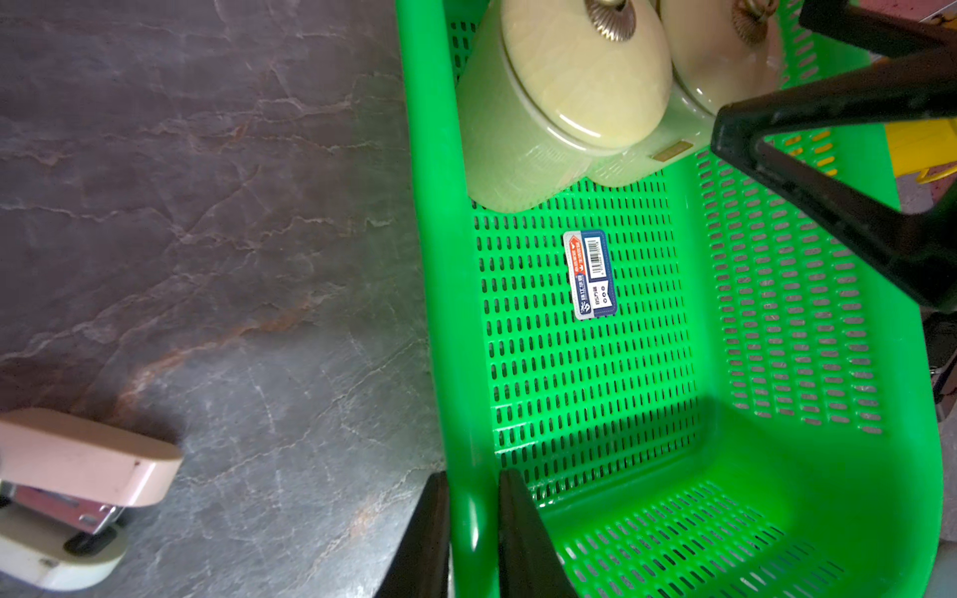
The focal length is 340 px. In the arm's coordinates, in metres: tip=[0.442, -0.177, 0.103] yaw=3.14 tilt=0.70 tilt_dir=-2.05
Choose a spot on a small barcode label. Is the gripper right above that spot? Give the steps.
Small barcode label: at (593, 243)
Going straight down, the gripper lands at: (475, 486)
Offset right in the picture ≈ 0.121 m
Offset up in the picture ≈ 0.102 m
Picture right, in the arm's axes = (cos(yaw), sin(yaw)) = (cos(3.14), sin(3.14)) = (-1.000, 0.002)
Picture up, in the arm's axes = (-sin(yaw), cos(yaw)) = (-0.002, -1.000)
Move = offset right · picture right + offset up · picture up = 0.121 · (-1.000, 0.002) + 0.102 · (-0.002, -1.000) = (-0.121, -0.102) m
New position = tip + move = (0.442, -0.177) + (-0.121, -0.102) = (0.321, -0.279) m
Distance to move = √((-0.121)² + (-0.102)²) = 0.158 m
Lined up (within 0.02 m)? 0.158 ≥ 0.02, so no
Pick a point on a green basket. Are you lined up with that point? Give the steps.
Green basket: at (716, 430)
Going straight down, the gripper lands at: (475, 486)
Offset right in the picture ≈ 0.226 m
Offset up in the picture ≈ -0.023 m, after correcting for the viewing angle (in raw pixels, the point is above the landing spot)
Picture right, in the arm's axes = (cos(yaw), sin(yaw)) = (cos(3.14), sin(3.14)) = (-1.000, 0.002)
Picture up, in the arm's axes = (-sin(yaw), cos(yaw)) = (-0.002, -1.000)
Move = offset right · picture right + offset up · picture up = 0.226 · (-1.000, 0.002) + (-0.023) · (-0.002, -1.000) = (-0.226, 0.023) m
New position = tip + move = (0.442, -0.177) + (-0.226, 0.023) = (0.216, -0.154) m
Distance to move = √((-0.226)² + 0.023²) = 0.227 m
Lined up (within 0.02 m)? 0.227 ≥ 0.02, so no
